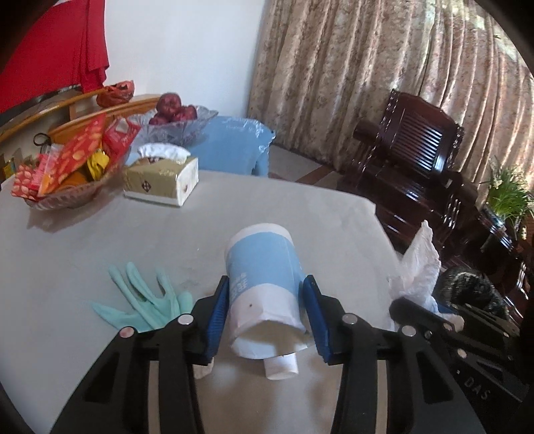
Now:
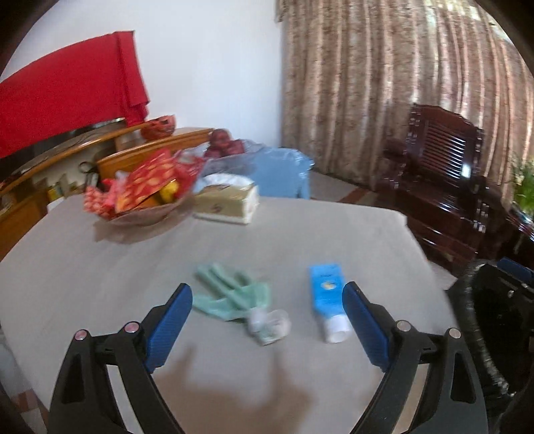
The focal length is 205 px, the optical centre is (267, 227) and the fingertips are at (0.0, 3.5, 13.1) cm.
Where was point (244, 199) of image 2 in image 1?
[177, 176]
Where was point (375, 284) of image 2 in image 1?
[332, 284]
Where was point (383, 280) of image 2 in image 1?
[343, 280]
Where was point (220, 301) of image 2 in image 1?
[131, 317]
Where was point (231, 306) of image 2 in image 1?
[143, 324]
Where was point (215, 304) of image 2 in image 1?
[126, 321]
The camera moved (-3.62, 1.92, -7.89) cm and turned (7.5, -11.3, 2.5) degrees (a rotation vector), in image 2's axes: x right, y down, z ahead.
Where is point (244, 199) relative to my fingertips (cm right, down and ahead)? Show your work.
Same point in image 1: (177, 176)
Lens distortion: too large to triangulate
Depth ≈ 38.2 cm
Right of the camera = (x - centre x) * depth / focal length = (244 - 267) * 38.2 / 205 = -4.3 cm
Down from the camera = (y - centre y) * depth / focal length = (199 - 227) * 38.2 / 205 = -5.2 cm
From the fingertips = (right, down, depth) - fingertips = (-4.3, -5.2, 38.2) - (0.0, 3.5, 13.1) = (-4.3, -8.7, 25.1) cm
Between the fingers? no
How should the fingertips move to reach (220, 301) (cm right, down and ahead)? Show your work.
Same point in image 1: (131, 317)
Lens distortion: too large to triangulate
Depth ≈ 23.8 cm
Right of the camera ≈ -5.8 cm
Down from the camera ≈ 9.3 cm
From the fingertips = (right, down, depth) - fingertips = (-5.8, 9.3, 23.8) - (0.0, 3.5, 13.1) = (-5.8, 5.8, 10.7) cm
Between the fingers? no
